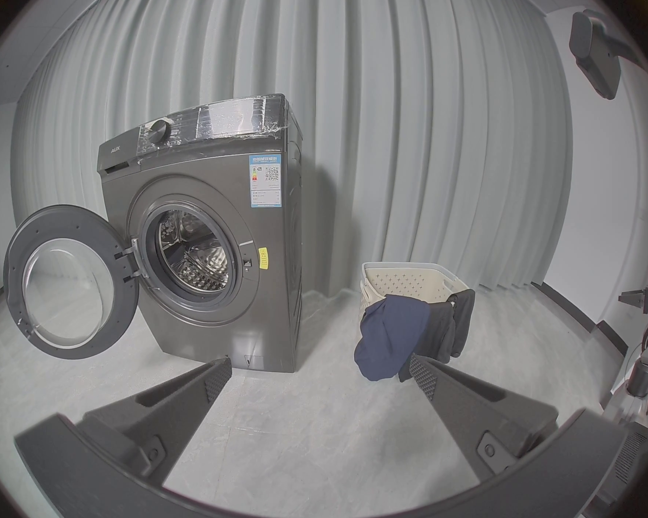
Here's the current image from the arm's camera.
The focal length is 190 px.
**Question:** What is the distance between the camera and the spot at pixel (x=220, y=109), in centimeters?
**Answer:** 31.1 centimeters

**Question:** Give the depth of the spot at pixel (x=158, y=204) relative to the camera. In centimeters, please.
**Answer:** 39.2 centimeters

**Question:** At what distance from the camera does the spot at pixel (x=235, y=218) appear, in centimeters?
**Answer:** 41.6 centimeters

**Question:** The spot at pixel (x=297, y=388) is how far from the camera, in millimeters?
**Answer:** 603 millimeters

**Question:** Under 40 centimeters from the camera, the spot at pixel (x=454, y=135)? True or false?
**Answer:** false

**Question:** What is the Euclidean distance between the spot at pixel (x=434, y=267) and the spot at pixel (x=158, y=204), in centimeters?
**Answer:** 102.7 centimeters

